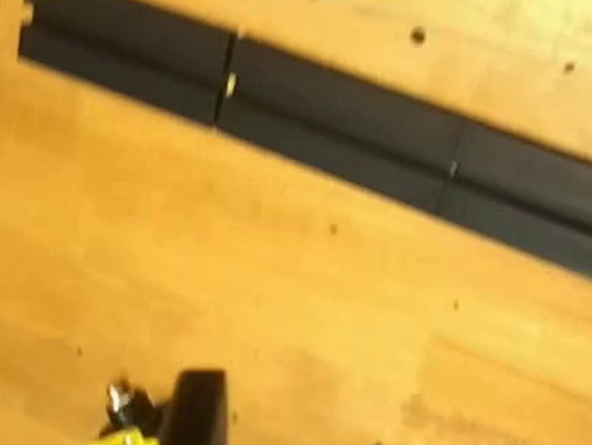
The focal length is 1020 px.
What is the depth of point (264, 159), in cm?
67.7
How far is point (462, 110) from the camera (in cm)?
61.3
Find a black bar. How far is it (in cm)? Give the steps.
Position in the image: (259, 125)
Edge pixels: (219, 111), (439, 194)
Apparent size = √((439 − 219)² + (194 − 111)²) = 235 px
True size ≈ 15.5 cm
Distance from the camera = focal length × true size ÷ apparent size = 1020 × 15.5 ÷ 235 = 67.3 cm
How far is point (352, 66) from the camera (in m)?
0.630
